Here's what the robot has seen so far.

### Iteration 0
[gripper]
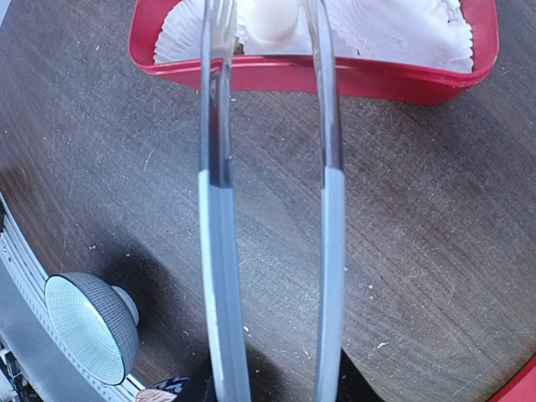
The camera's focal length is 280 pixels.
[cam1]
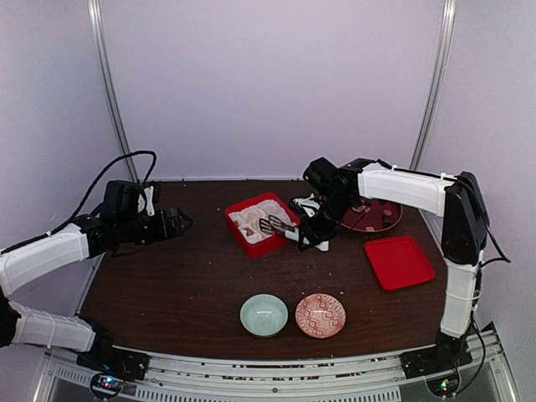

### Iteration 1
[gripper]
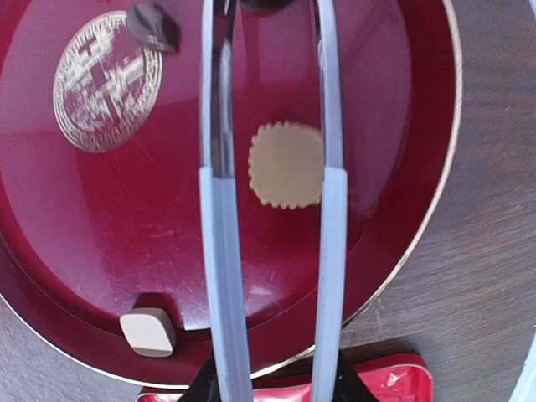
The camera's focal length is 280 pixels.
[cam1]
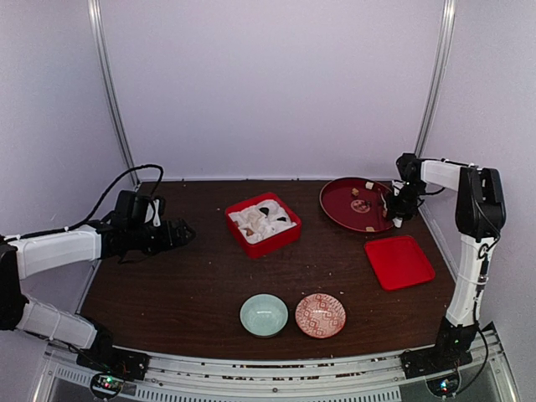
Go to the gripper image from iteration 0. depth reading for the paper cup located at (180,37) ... 0.161 m.
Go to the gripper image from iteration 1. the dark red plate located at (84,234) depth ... 0.128 m.
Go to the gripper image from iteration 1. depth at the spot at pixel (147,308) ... 0.128 m.
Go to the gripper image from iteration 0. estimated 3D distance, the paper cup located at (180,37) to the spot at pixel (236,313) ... 0.173 m.
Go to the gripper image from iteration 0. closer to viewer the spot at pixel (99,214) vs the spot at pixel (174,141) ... The spot at pixel (174,141).
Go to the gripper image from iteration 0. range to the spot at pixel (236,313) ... 0.063 m.
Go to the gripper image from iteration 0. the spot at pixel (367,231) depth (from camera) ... 0.165 m.
